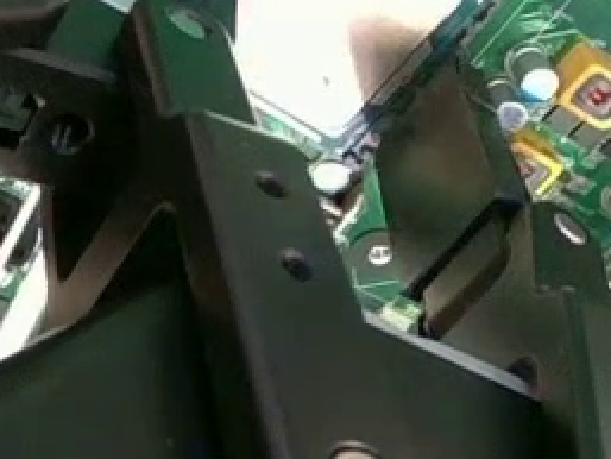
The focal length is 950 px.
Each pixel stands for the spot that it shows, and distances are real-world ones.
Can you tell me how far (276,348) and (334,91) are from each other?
88 millimetres

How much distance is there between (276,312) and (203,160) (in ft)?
0.063

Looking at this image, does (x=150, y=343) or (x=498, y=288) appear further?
(x=498, y=288)

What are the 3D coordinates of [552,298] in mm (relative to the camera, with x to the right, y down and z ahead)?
(28, 8, 108)

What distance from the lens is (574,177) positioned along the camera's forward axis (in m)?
0.177

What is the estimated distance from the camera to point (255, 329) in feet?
0.246

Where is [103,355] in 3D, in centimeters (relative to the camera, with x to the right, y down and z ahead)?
(-1.6, 1.0, 7.4)

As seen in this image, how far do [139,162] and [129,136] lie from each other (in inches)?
0.52

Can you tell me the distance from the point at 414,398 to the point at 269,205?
0.022 metres

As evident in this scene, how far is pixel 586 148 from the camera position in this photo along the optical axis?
0.173 m

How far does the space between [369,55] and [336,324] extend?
0.080 m

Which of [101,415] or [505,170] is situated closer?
[101,415]

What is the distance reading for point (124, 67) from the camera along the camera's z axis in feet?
0.367

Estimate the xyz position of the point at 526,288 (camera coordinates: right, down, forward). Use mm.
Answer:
(26, 7, 114)

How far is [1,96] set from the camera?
10.7 cm

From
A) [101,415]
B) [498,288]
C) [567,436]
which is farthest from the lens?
[498,288]

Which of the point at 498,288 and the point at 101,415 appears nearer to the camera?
the point at 101,415

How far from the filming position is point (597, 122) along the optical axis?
16.1cm

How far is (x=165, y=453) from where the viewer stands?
0.229 ft

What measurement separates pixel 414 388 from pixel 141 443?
2.9cm

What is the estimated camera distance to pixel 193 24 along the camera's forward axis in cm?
11.5

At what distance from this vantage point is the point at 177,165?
0.092 meters

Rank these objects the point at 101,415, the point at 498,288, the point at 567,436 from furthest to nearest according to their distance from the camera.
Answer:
1. the point at 498,288
2. the point at 567,436
3. the point at 101,415
